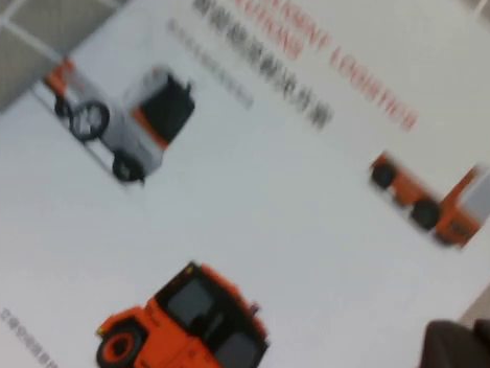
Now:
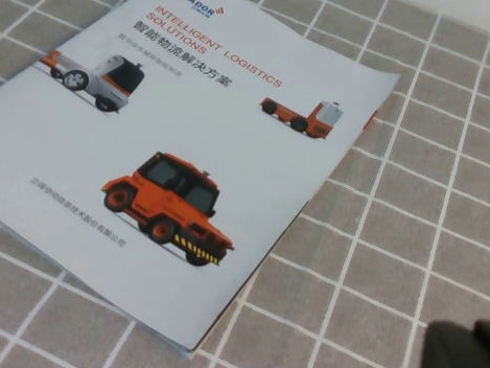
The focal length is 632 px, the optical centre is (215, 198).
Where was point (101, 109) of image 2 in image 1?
[120, 177]
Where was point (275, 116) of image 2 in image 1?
[390, 193]
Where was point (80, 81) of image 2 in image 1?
[97, 122]
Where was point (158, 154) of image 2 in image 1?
[190, 266]
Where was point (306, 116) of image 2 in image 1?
[442, 197]
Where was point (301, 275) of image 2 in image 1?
out of view
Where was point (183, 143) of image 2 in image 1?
[232, 244]
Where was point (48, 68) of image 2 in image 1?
[53, 97]
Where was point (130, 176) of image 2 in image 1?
[142, 307]
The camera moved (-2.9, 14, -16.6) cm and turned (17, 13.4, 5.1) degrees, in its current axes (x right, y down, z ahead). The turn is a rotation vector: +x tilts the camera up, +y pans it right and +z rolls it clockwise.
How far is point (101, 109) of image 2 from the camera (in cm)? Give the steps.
Same point in image 1: (120, 177)
Lens distortion: small
Without the rotation = (120, 177) rotated by (-17, -13.4, -5.1) degrees = (-40, 391)
Disparity in y = 391 - 109 = 282 px
Pixels from centre = 391 - 198 = 193 px
Depth = (focal length * move down - pixels from centre * move ahead) / disparity = (632 * 14 - 193 * (-16.6)) / 282 = (8848 - (-3203.8)) / 282 = 12051.8 / 282 = 42.7 cm
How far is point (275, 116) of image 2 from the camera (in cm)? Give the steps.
Same point in image 1: (390, 193)
Lens distortion: small
Without the rotation = (390, 193) rotated by (-17, -13.4, -5.1) degrees = (248, 374)
Disparity in y = 374 - 116 = 258 px
Pixels from centre = 374 - 198 = 176 px
Depth = (focal length * move down - pixels from centre * move ahead) / disparity = (632 * 14 - 176 * (-16.6)) / 258 = (8848 - (-2921.6)) / 258 = 11769.6 / 258 = 45.6 cm
